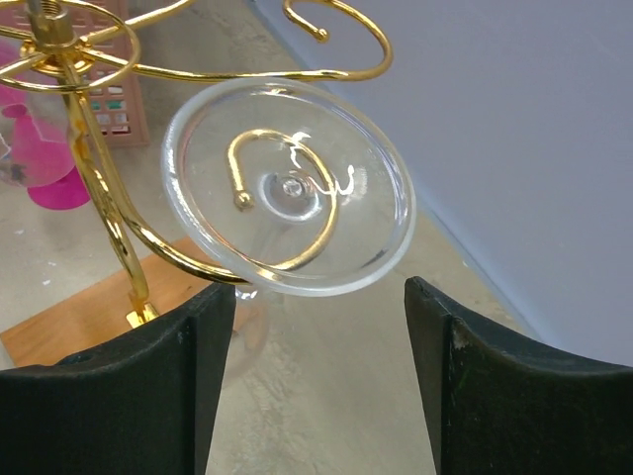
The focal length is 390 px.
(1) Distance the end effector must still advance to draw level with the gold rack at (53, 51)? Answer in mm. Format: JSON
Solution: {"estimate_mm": 59}
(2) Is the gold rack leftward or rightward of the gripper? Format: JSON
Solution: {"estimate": "left"}
